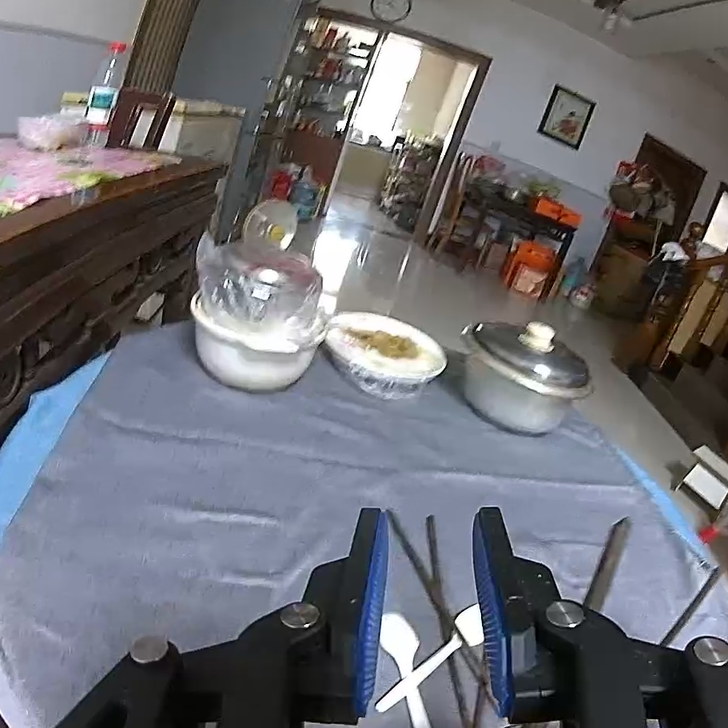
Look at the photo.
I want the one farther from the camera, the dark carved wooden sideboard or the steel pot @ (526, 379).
steel pot
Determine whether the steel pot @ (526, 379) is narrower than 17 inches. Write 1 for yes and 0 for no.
1
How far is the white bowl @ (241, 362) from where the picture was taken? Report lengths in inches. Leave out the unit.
21.7
